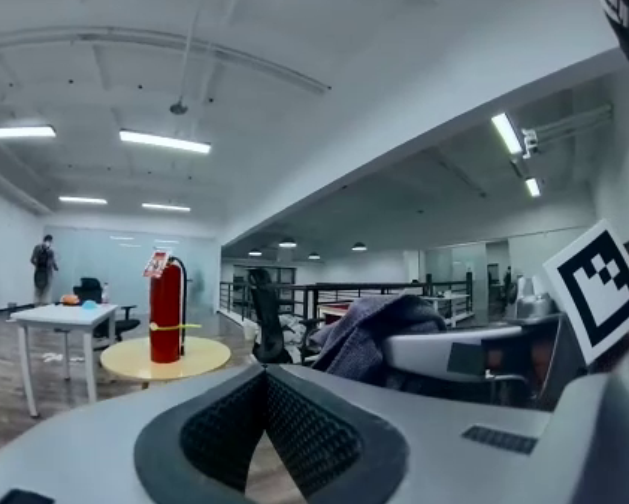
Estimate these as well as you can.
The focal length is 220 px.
* **range to the table located at (202, 356):** 0.90 m
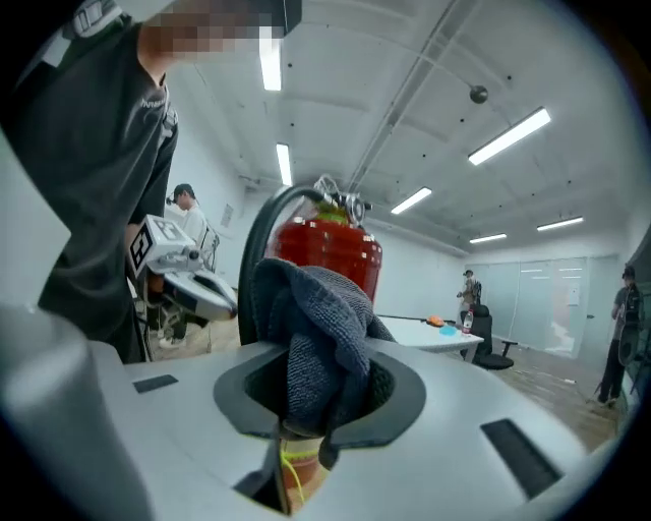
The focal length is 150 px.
* **range to the spot at (444, 224):** 4.48 m
